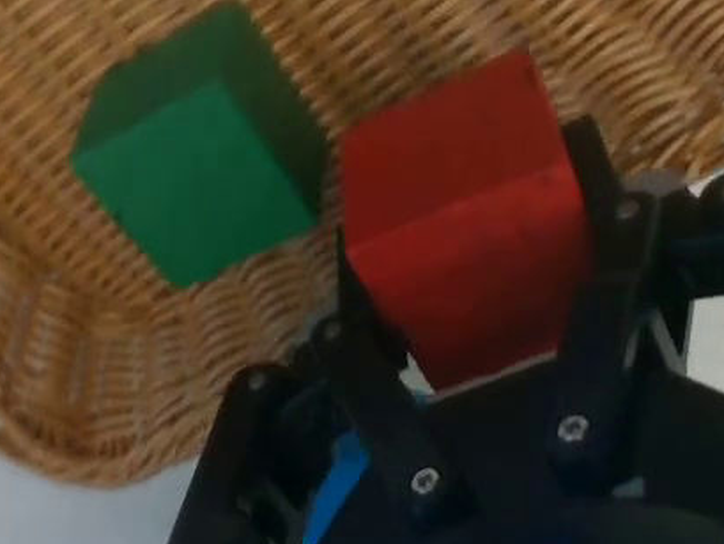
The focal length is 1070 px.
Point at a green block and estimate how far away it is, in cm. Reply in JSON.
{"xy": [199, 144], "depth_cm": 28.0}
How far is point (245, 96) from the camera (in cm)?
28.1
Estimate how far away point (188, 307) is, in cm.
37.0
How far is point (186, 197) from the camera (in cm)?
29.1
